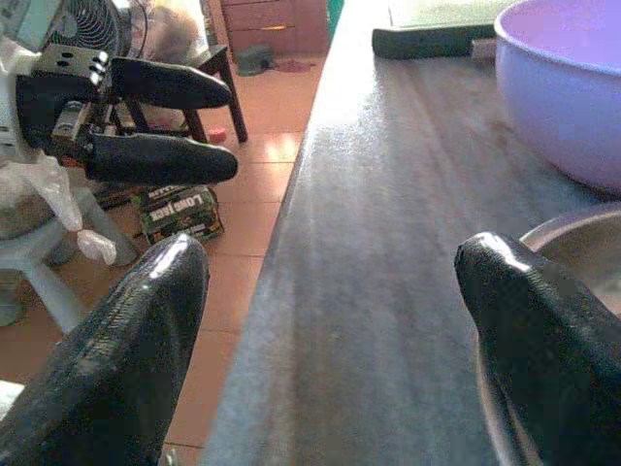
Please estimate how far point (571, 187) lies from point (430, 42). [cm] The distance is about 21.2 cm.
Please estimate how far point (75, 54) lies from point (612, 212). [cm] The distance is about 24.3 cm.
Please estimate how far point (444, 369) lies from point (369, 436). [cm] The distance is about 3.0 cm.
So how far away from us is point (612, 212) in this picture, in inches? Roughly 4.7 in.
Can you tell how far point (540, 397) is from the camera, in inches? It's roughly 2.7 in from the lens.
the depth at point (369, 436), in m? 0.105 m.
